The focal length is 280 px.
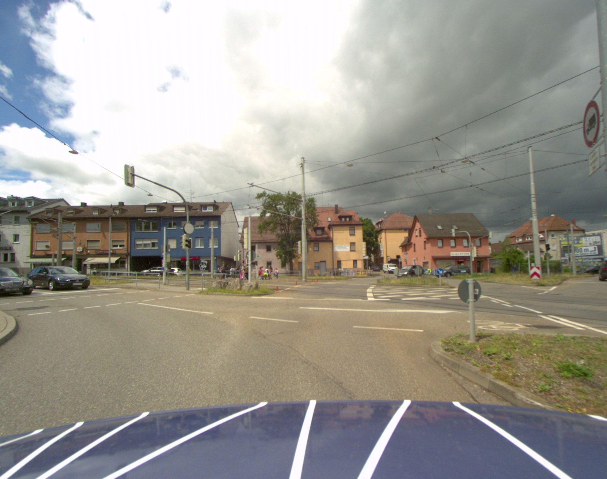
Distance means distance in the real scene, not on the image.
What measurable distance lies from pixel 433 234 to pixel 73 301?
150ft

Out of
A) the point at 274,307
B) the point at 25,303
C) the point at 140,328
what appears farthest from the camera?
the point at 25,303

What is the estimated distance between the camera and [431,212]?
51212 mm

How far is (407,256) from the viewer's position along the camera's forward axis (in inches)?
1953

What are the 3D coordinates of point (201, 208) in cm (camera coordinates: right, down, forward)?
(-1671, -496, 4761)

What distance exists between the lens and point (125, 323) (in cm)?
809

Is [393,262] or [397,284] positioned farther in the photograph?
[393,262]

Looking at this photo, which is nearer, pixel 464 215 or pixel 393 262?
pixel 464 215

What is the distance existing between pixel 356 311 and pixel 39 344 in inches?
322

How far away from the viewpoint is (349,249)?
45119 mm

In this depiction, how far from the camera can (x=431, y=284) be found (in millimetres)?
16523

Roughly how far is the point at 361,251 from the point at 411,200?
98.8 feet

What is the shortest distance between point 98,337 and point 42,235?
176 ft

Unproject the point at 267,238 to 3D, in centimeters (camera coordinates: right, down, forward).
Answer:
(-569, -5, 4573)

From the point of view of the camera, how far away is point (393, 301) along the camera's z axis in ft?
38.0

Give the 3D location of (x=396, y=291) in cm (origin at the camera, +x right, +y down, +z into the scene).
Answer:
(537, 300, 1548)

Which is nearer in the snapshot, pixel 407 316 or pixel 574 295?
pixel 407 316

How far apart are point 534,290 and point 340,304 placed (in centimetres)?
1207

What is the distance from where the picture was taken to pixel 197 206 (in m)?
50.1

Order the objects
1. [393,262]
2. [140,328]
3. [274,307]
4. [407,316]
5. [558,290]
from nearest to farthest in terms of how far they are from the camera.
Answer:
[140,328], [407,316], [274,307], [558,290], [393,262]

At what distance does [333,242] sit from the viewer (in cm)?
4504

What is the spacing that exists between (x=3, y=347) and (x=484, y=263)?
174ft

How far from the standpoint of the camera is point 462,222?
48.2 metres
